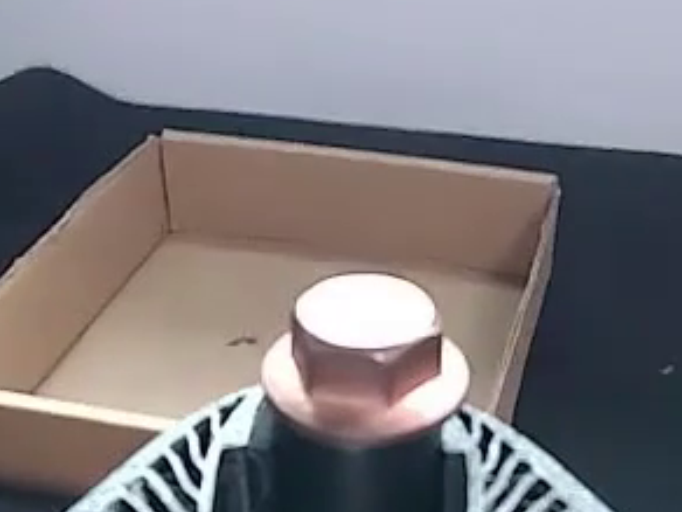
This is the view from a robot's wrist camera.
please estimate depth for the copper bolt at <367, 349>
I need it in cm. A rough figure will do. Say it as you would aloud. Eleven centimetres
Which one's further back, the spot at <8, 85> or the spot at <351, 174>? The spot at <8, 85>
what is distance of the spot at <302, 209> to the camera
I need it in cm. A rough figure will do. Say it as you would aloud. Forty-one centimetres
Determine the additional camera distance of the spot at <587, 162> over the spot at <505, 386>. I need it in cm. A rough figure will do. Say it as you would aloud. Seventeen centimetres
